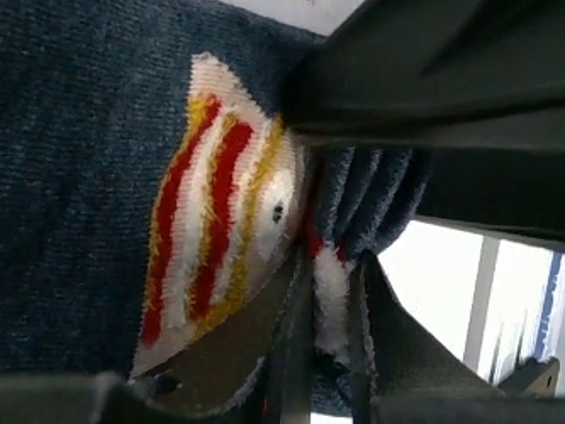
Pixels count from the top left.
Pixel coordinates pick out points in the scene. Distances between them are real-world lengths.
The distance from pixel (491, 117) to pixel (19, 151) is 6.2 cm.
The distance from the camera to pixel (433, 90) comes out to 10.1 cm.
In camera coordinates, pixel (538, 341) has a depth of 31.2 cm.
